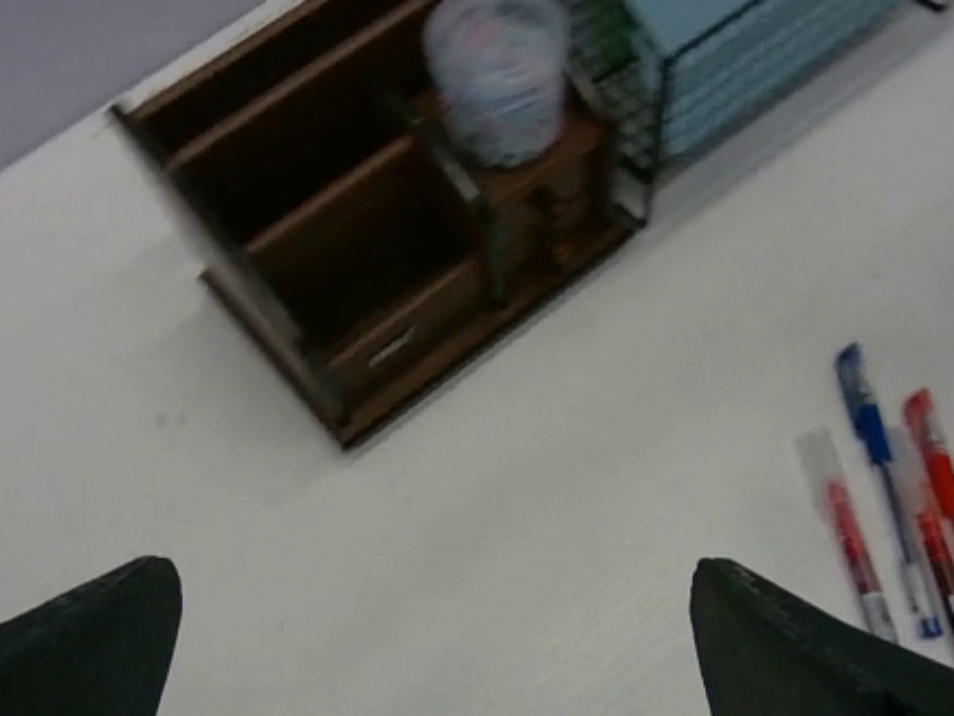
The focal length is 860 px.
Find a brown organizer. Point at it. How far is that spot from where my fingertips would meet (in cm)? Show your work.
Where the fingertips would meet: at (431, 581), depth: about 14.9 cm
Brown organizer: at (374, 255), depth: about 41.8 cm
Forward = object depth - fingertip depth = 41.8 - 14.9 = 26.9 cm
Right of the fingertips: about -3.8 cm
Down from the fingertips: about -12.9 cm
Distance = sqrt(forward^2 + right^2 + down^2) = sqrt(26.9^2 + (-3.8)^2 + (-12.9)^2) = 30.1 cm
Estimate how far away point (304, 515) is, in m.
0.434
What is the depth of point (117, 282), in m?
0.509
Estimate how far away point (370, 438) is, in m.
0.446
